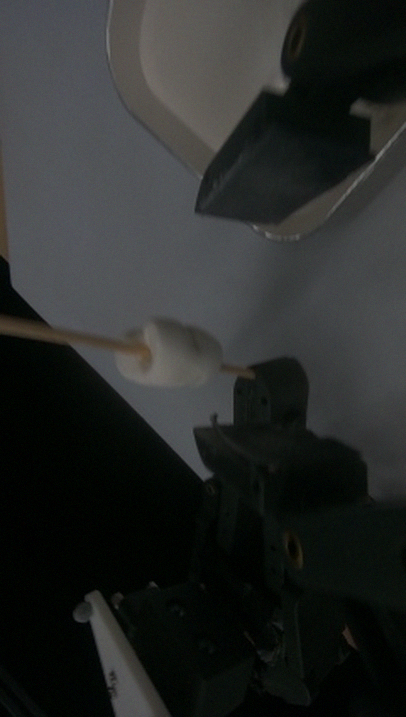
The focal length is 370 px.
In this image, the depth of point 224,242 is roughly 9.4 inches.
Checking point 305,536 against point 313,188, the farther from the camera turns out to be point 313,188.
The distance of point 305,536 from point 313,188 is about 3.0 inches.
